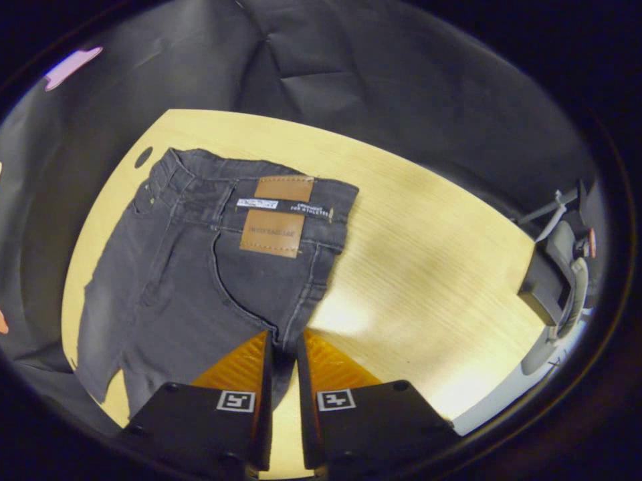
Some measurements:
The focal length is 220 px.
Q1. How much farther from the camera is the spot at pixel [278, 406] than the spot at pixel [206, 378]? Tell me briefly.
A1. By about 57 millimeters.

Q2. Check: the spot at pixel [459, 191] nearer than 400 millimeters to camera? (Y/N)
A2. Y

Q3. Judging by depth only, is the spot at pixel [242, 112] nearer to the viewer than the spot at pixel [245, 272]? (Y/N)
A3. N

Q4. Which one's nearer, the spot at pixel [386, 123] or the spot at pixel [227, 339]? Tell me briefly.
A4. The spot at pixel [227, 339] is nearer the lens.

